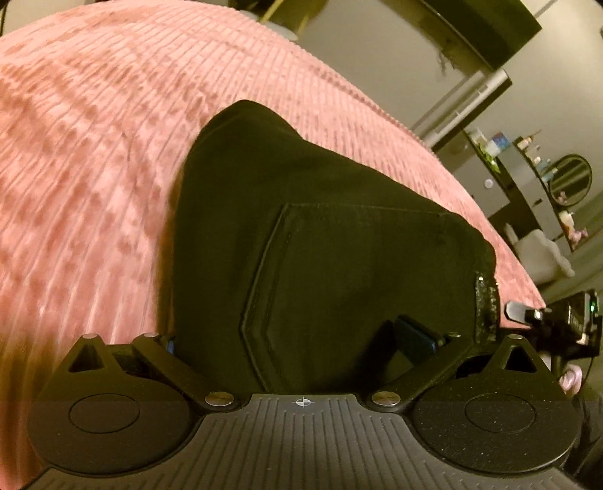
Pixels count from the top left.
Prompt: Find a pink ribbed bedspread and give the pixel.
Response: (94, 170)

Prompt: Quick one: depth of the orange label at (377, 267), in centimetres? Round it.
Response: I can't find the orange label in this picture.

